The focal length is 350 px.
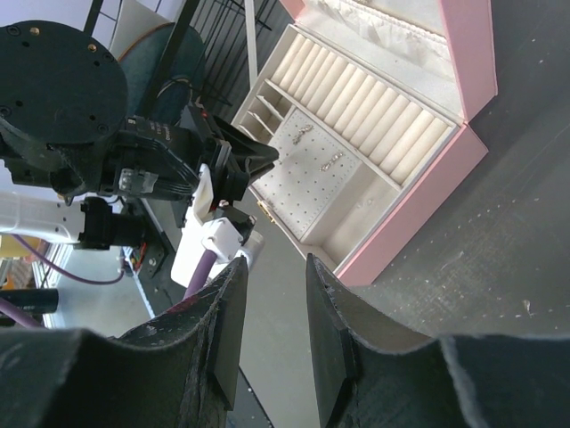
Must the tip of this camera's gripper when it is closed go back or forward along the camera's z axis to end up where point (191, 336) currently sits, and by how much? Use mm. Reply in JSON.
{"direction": "back", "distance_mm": 80}

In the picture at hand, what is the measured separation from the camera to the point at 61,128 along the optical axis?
14.7 centimetres

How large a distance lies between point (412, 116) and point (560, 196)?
0.433ft

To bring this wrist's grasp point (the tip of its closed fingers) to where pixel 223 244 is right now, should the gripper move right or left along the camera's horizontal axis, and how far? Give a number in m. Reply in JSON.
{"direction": "left", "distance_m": 0.027}

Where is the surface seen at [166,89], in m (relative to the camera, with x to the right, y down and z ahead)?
(-0.150, -0.162, 0.442)

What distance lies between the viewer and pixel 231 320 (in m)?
0.10

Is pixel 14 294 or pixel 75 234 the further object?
pixel 14 294

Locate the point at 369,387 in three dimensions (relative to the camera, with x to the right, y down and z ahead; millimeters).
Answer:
(13, 26, 53)

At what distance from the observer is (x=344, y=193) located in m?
0.32

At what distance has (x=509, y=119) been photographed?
302mm

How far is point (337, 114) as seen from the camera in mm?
339

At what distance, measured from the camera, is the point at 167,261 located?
619 millimetres

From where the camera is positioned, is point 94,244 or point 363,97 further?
point 94,244

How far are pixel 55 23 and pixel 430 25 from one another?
0.21m

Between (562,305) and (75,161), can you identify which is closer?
(75,161)

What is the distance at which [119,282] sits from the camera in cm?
73.2

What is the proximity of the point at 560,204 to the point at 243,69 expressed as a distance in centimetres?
42.6

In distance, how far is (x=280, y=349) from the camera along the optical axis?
0.44 metres

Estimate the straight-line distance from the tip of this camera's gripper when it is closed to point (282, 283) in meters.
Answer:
0.31

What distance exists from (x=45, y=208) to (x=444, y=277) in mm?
533

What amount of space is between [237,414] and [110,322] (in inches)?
16.09

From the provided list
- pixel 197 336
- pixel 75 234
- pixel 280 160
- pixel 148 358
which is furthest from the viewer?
pixel 75 234

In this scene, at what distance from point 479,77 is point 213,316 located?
218 millimetres

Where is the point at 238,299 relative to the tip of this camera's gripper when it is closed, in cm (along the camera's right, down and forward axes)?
(-1.1, 0.6, -3.8)

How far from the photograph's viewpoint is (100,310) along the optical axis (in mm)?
778

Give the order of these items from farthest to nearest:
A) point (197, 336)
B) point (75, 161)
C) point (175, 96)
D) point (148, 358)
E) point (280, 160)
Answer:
1. point (175, 96)
2. point (280, 160)
3. point (75, 161)
4. point (197, 336)
5. point (148, 358)

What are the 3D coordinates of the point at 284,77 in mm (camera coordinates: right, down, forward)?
(0, -156, 389)
